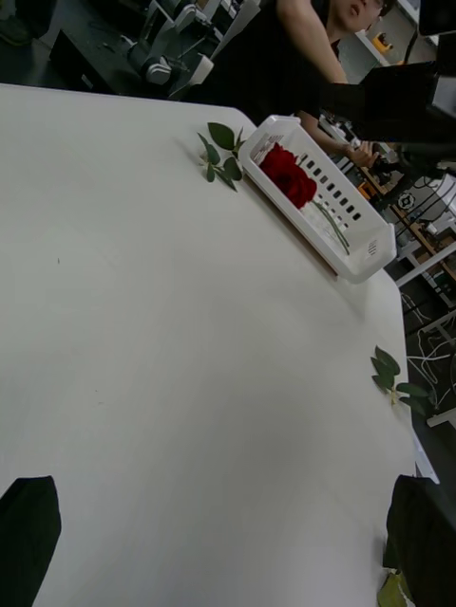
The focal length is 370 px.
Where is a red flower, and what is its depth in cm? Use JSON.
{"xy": [279, 165], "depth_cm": 76.8}
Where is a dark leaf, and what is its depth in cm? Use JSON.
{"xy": [222, 136], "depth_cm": 78.0}
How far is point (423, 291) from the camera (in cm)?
431.7
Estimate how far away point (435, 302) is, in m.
4.297
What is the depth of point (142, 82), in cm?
222.5
